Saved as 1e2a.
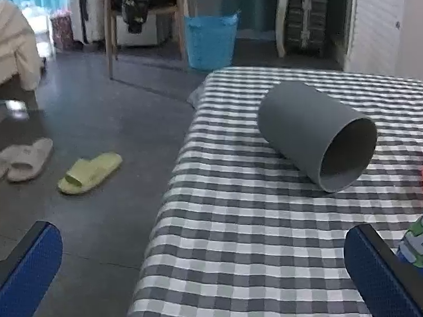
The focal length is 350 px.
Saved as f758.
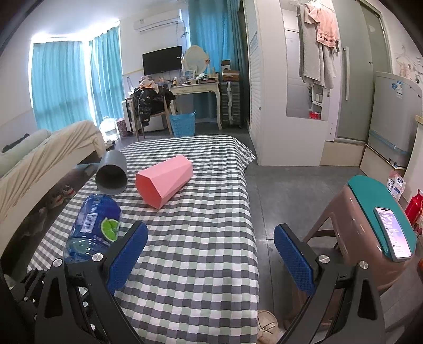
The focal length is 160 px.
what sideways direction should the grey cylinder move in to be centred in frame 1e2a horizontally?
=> left
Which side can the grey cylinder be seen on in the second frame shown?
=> left
